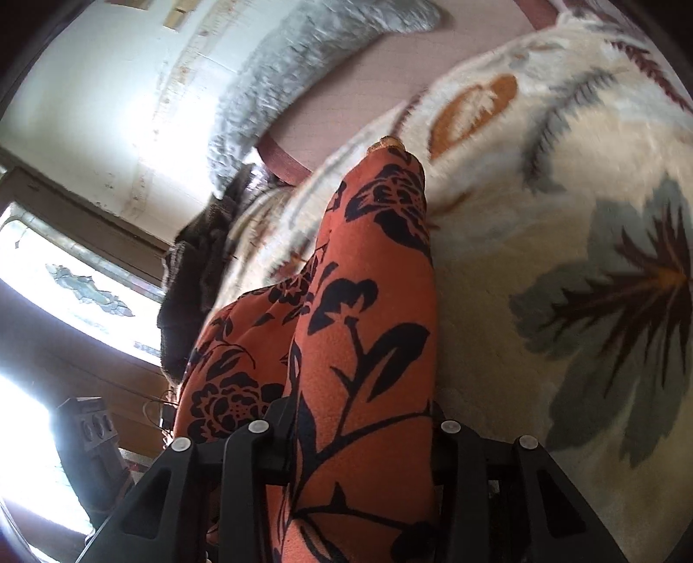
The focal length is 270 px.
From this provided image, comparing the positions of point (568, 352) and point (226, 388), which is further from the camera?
point (226, 388)

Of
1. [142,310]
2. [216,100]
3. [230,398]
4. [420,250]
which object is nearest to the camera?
[420,250]

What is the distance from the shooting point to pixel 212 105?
2.026ft

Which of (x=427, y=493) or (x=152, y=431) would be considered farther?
(x=152, y=431)

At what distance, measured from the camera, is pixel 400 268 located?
10.6cm

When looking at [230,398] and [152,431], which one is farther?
[152,431]

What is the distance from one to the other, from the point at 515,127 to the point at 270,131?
51.1 centimetres

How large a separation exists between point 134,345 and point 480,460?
1.30 m

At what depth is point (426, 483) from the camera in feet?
0.22

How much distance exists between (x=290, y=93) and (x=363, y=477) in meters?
0.55

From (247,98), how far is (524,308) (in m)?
0.57

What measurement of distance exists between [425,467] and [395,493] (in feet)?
0.04

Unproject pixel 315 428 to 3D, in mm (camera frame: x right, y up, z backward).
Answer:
(-12, -40, -79)

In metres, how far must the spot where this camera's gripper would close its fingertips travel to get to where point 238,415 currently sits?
0.10

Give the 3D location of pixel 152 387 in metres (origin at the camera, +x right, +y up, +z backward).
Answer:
(-0.866, -0.356, -0.880)

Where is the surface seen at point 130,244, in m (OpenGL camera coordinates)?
(-1.097, 0.300, -0.953)

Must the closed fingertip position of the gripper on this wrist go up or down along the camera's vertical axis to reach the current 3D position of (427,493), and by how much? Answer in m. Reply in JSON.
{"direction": "down", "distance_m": 0.022}

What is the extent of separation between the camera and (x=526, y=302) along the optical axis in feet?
0.41

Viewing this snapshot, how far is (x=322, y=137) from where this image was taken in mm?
487

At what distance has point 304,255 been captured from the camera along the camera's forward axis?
1.152 feet

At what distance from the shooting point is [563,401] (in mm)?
89

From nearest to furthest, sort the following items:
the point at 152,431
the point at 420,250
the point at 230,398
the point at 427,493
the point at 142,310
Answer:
1. the point at 427,493
2. the point at 420,250
3. the point at 230,398
4. the point at 152,431
5. the point at 142,310

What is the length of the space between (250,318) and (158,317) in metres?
0.57

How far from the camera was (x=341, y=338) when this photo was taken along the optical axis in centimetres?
9.3

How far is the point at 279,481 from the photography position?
0.07m

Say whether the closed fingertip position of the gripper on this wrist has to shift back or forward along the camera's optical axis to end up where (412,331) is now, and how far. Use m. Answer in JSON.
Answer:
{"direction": "back", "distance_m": 0.037}

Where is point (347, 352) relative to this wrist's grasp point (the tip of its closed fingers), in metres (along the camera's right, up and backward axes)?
(-0.003, 0.021, 0.040)
